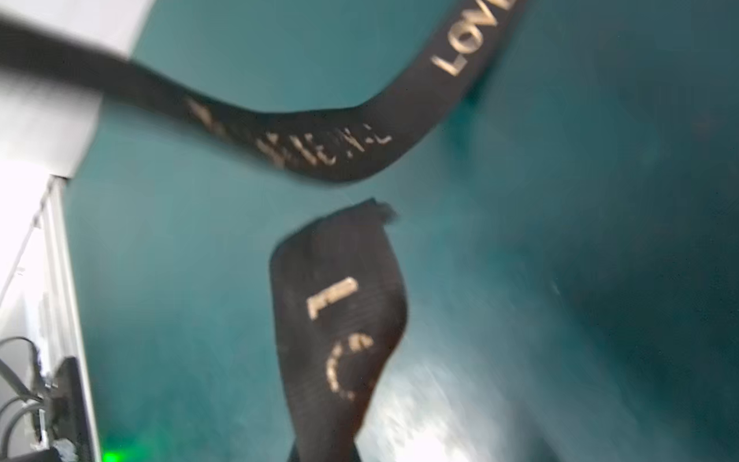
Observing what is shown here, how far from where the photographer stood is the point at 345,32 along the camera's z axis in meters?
0.206

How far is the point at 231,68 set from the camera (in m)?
0.261

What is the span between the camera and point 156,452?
0.259 metres

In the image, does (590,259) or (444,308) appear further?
(444,308)

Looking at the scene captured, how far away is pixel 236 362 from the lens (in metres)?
0.223

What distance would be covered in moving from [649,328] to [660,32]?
3.40 inches

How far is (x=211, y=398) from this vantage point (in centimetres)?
23.2

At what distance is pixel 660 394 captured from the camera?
12.5cm

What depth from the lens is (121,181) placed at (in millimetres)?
340

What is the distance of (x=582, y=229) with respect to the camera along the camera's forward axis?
14.0 cm

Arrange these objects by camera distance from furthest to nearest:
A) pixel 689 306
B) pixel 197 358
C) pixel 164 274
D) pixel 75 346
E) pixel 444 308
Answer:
pixel 75 346, pixel 164 274, pixel 197 358, pixel 444 308, pixel 689 306

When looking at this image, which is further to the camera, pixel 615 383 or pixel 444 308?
pixel 444 308

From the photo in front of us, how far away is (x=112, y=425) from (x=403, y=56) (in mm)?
341

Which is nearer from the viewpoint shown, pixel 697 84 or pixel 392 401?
pixel 697 84

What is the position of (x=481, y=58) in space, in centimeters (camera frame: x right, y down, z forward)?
(4.4, -6.6, 16.3)

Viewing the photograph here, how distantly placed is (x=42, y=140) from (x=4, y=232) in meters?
0.164

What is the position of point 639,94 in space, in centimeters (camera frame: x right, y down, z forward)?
(8.4, -4.1, 13.6)

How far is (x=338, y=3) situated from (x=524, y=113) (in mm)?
121

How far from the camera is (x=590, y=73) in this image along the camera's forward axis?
0.471 feet

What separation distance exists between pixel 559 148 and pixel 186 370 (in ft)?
0.805

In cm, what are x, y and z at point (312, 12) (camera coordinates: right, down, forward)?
(-3.4, -12.0, 22.2)

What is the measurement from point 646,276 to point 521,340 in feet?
0.135

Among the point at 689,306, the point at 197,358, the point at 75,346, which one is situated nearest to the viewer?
the point at 689,306
